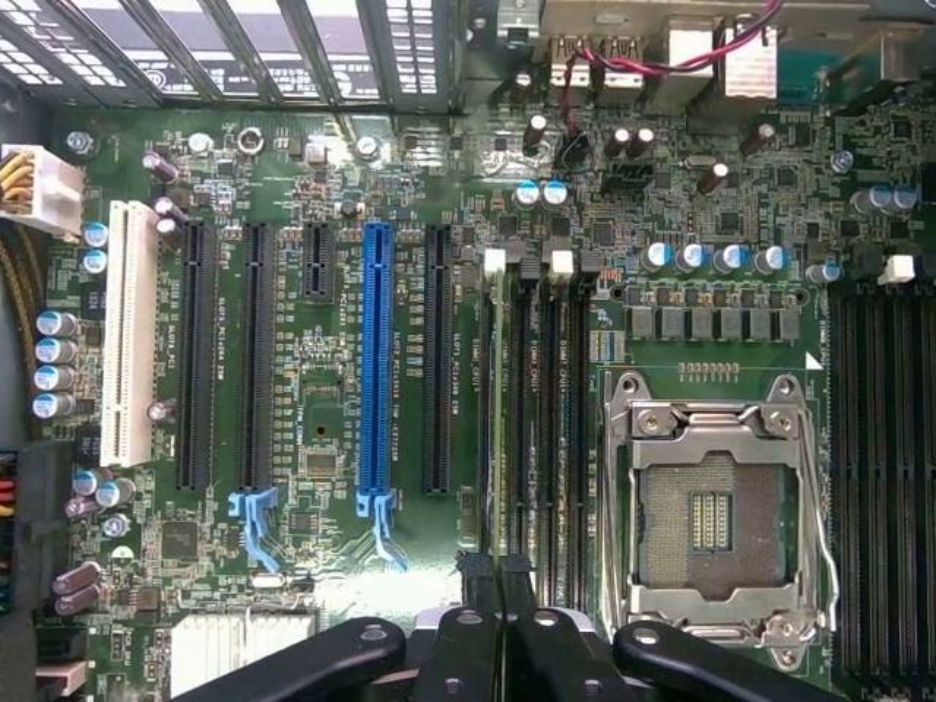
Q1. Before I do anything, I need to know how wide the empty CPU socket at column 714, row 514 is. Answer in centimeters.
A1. about 4.9 cm

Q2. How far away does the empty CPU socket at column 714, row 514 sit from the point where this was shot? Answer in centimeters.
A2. about 20.1 cm

